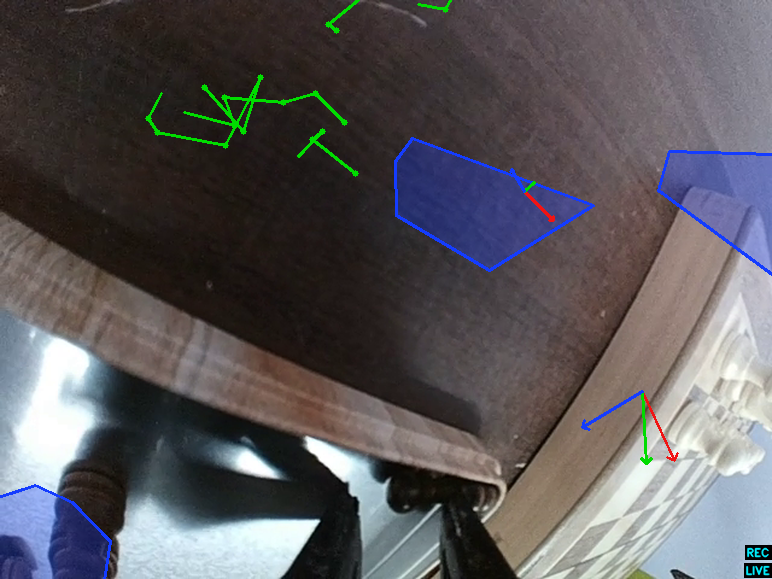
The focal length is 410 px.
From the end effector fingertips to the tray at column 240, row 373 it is 2.3 inches.
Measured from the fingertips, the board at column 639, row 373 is 3.0 inches away.
